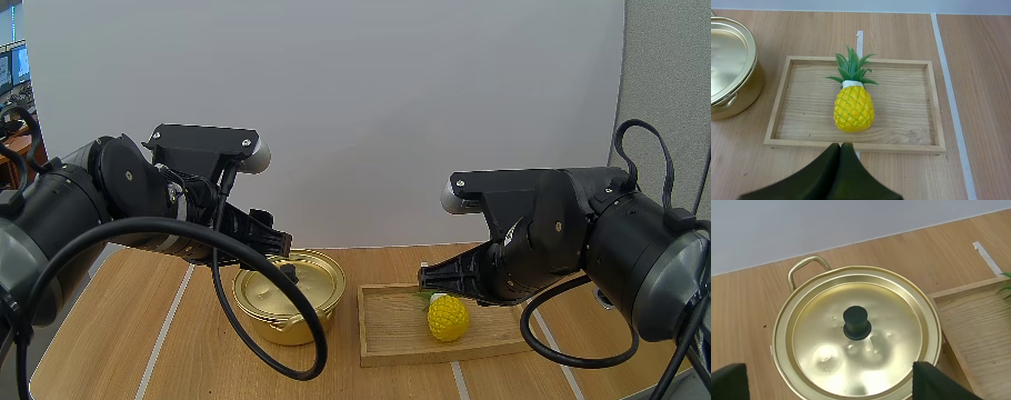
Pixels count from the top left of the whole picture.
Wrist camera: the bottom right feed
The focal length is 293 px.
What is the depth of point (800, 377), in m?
0.27
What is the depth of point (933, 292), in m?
0.38
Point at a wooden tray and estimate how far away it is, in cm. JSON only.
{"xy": [990, 349], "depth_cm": 34.9}
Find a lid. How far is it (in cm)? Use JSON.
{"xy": [878, 327], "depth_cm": 29.5}
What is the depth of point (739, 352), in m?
0.37
